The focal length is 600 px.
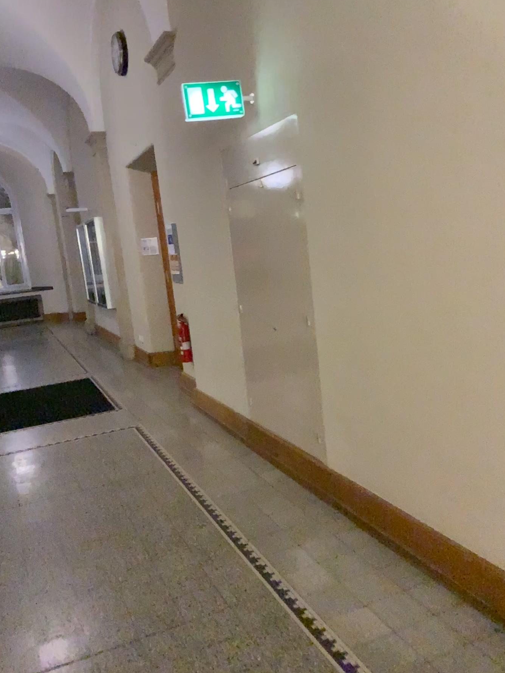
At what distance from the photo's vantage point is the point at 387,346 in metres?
2.81

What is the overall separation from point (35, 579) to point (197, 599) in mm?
895

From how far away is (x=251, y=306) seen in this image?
14.0 ft

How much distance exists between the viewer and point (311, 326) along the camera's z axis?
3469 millimetres

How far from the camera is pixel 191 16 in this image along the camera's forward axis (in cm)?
454

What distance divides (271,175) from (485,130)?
1760 mm

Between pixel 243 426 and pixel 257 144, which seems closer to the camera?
pixel 257 144

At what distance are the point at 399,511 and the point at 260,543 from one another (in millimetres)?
749

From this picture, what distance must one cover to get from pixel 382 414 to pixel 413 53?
1.60 m

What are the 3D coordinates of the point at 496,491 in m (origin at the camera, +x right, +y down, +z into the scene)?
(0.92, 0.59, 2.28)

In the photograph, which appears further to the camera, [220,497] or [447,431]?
[220,497]

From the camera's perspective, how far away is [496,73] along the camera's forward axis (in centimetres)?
198

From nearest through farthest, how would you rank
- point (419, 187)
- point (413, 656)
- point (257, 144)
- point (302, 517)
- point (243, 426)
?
point (413, 656) → point (419, 187) → point (302, 517) → point (257, 144) → point (243, 426)

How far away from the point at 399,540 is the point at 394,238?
1432 millimetres

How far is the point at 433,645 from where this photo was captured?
2247mm

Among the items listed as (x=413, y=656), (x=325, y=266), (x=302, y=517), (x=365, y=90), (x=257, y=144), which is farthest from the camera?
(x=257, y=144)

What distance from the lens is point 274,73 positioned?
3.41 meters

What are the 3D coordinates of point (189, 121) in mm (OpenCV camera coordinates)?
(-394, -1334, 3757)

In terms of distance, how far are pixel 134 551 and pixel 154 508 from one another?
519mm

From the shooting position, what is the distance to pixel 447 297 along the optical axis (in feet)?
7.76

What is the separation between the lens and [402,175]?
2502mm

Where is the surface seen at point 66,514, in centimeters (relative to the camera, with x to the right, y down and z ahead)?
(-116, 111, 377)

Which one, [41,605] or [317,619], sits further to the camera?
[41,605]
